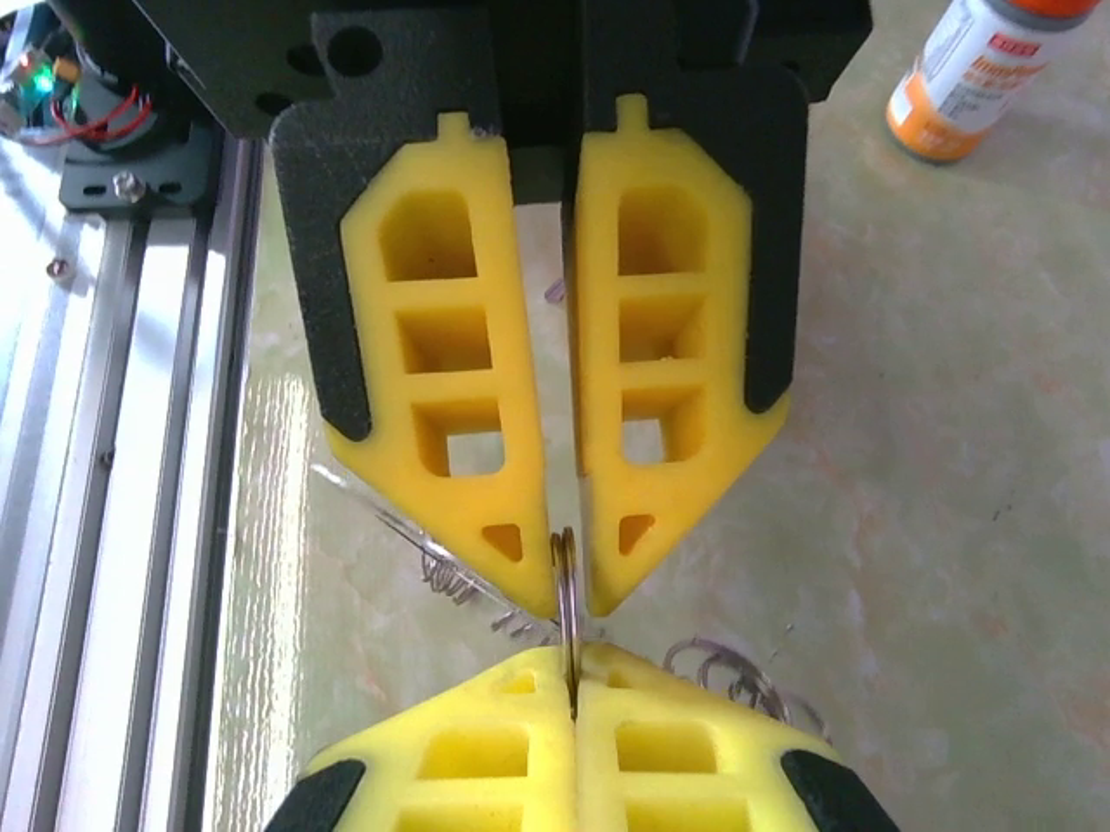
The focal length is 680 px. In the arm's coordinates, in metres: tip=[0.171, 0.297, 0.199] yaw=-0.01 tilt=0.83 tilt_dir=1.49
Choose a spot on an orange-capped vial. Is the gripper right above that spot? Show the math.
Orange-capped vial: pixel (989, 47)
Where the gripper would land: (538, 691)
Offset right in the image ≈ 0.201 m
Offset up in the image ≈ 0.260 m
Image right, in the arm's axes = (cos(yaw), sin(yaw)) = (cos(-0.01), sin(-0.01)) = (1.000, -0.010)
Image up, in the arm's axes = (-sin(yaw), cos(yaw)) = (0.010, 1.000)
Move = offset right × image right + offset up × image up = 0.201 × (1.000, -0.010) + 0.260 × (0.010, 1.000) = (0.204, 0.258) m
New position = tip + move = (0.171, 0.297) + (0.204, 0.258) = (0.375, 0.555) m
Distance to move = √(0.204² + 0.258²) = 0.329 m
Lined up (within 0.02 m)? 0.329 ≥ 0.02, so no
